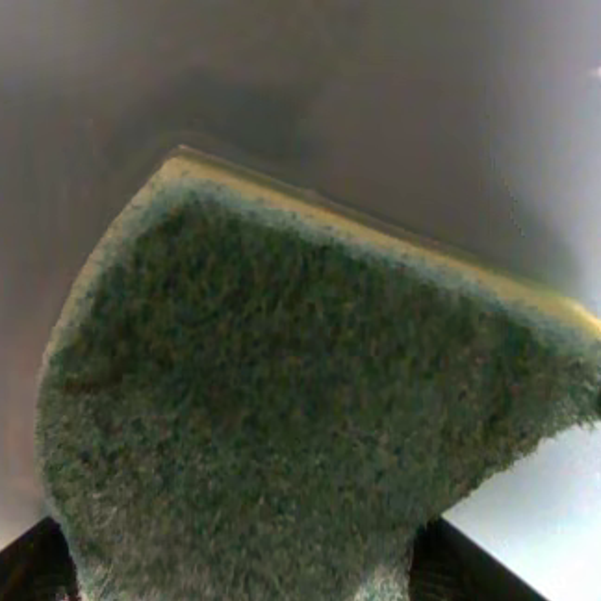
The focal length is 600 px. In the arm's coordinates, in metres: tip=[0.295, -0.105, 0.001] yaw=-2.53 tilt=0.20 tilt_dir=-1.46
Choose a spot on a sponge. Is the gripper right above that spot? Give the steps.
Sponge: at (295, 409)
Going straight down, the gripper lands at: (239, 547)
Offset right in the picture ≈ 0.007 m
Offset up in the picture ≈ 0.027 m
Picture right, in the arm's axes = (cos(yaw), sin(yaw)) = (cos(-2.53), sin(-2.53)) = (-0.819, -0.574)
Picture up, in the arm's axes = (-sin(yaw), cos(yaw)) = (0.574, -0.819)
Move = offset right × picture right + offset up × picture up = 0.007 × (-0.819, -0.574) + 0.027 × (0.574, -0.819) = (0.010, -0.026) m
Goal = tip + move = (0.295, -0.105) + (0.010, -0.026) = (0.305, -0.131) m
Length of the move = √(0.010² + (-0.026)²) = 0.028 m
Lined up (within 0.02 m)? 0.028 ≥ 0.02, so no
